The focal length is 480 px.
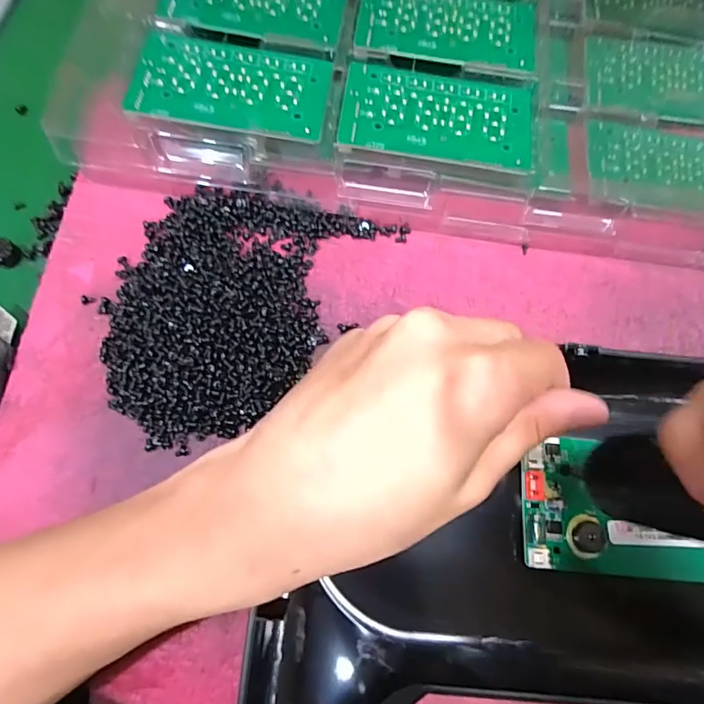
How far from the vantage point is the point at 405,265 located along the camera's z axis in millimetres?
265

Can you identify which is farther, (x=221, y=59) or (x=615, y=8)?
(x=615, y=8)

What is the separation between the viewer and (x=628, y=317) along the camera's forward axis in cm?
26.2

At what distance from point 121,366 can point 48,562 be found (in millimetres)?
98

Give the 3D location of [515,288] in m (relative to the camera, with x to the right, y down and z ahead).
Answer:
(0.090, -0.035, 0.264)

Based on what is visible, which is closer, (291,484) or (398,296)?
(291,484)

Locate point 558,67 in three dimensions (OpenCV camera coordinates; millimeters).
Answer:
(132, -181, 303)

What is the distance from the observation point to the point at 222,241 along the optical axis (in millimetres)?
260

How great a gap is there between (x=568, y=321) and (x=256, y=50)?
234mm

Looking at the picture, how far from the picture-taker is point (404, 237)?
27.0 cm

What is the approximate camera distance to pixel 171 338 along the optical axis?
230mm

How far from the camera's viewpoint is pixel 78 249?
10.20 inches

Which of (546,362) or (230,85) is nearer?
(546,362)

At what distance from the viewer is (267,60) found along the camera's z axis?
27.2cm

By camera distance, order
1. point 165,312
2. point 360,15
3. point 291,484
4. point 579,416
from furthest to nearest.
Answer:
1. point 360,15
2. point 165,312
3. point 579,416
4. point 291,484

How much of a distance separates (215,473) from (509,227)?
20.8cm

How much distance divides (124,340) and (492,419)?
187 millimetres

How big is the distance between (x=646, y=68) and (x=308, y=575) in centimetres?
35.6

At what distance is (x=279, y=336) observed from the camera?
0.794 feet

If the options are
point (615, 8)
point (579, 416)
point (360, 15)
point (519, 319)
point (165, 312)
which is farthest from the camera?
point (615, 8)

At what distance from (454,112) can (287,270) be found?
0.426 ft

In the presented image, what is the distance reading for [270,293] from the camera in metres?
0.252

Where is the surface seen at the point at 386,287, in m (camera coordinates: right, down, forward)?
(0.019, -0.035, 0.261)
